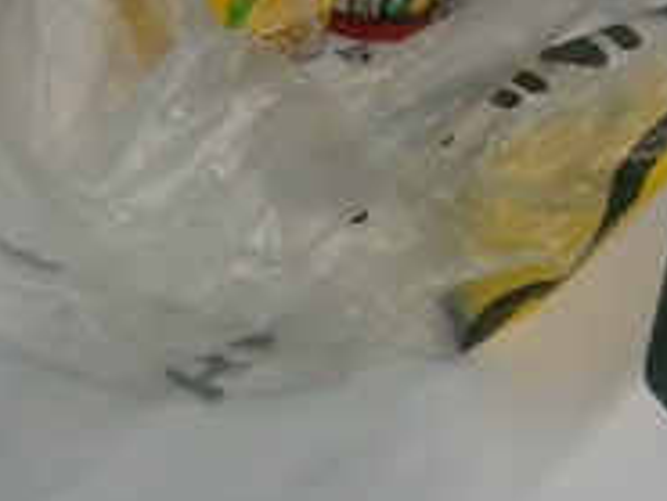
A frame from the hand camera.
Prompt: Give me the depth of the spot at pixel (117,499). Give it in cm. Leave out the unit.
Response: 15.4

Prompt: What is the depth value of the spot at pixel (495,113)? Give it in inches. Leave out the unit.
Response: 7.1

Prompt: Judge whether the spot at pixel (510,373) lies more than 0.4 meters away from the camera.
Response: no

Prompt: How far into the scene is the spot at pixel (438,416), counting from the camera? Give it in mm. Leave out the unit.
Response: 183

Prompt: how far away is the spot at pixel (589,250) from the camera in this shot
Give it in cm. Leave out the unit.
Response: 17.5

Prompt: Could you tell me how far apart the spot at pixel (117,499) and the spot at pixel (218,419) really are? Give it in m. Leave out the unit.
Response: 0.028

